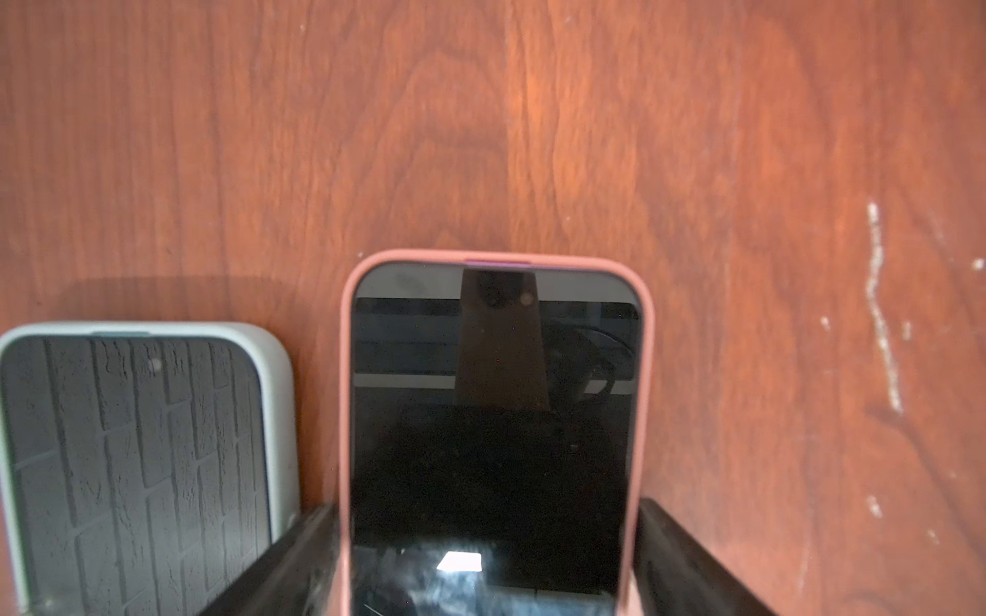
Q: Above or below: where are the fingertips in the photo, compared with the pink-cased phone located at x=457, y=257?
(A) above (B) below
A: (B)
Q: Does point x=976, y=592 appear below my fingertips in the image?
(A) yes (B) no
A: (A)
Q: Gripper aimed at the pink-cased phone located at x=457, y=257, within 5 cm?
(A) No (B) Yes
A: (A)
